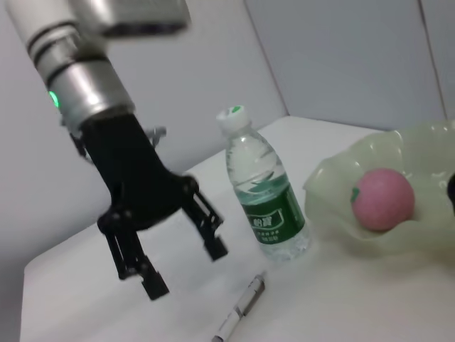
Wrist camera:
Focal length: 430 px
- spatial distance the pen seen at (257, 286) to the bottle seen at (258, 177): 0.114 m
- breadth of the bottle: 0.058 m
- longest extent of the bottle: 0.178 m
